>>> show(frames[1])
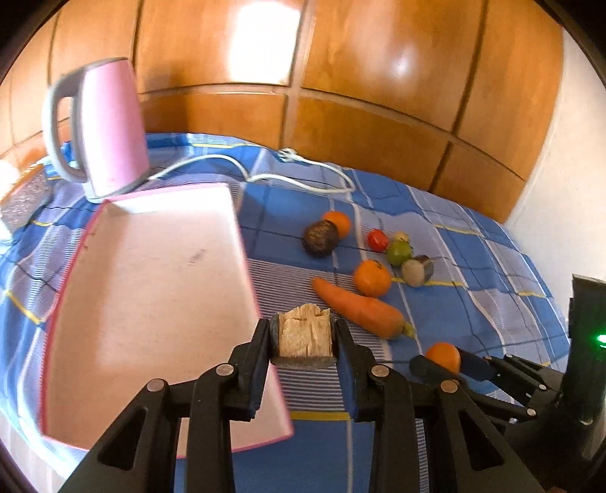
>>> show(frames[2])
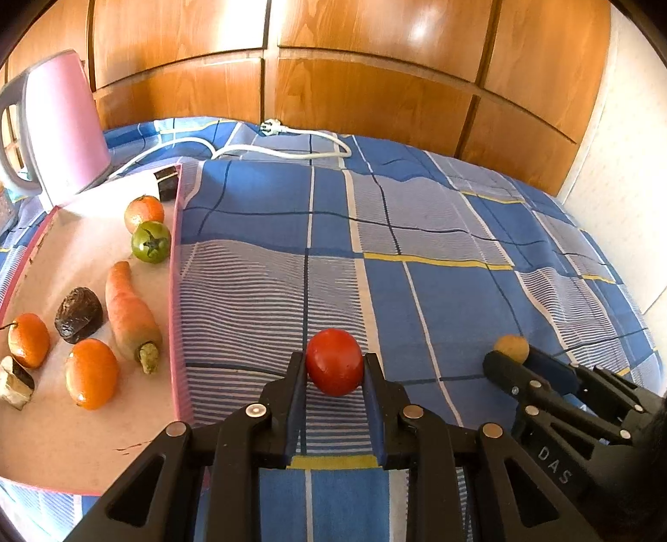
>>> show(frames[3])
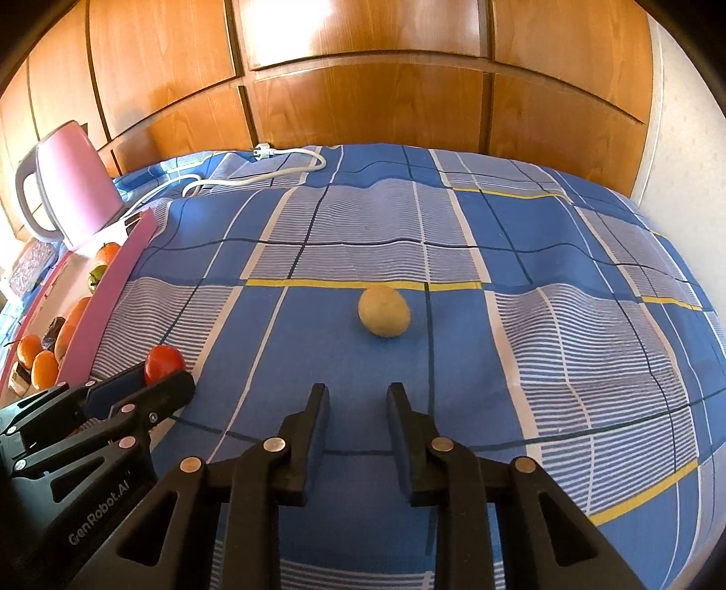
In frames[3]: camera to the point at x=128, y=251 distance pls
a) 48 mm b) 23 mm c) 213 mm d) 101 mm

c

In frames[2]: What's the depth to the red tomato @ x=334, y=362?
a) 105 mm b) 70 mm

a

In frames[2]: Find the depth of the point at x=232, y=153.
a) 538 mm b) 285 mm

b

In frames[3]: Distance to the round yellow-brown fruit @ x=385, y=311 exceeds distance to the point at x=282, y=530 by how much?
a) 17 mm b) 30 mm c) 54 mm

c

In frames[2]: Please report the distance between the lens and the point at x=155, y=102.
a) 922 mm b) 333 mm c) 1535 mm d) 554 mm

b

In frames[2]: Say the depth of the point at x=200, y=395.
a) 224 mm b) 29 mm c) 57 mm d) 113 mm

d

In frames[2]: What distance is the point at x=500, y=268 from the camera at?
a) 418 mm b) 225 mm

b

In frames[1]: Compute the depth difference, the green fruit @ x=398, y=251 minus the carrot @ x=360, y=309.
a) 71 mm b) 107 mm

a

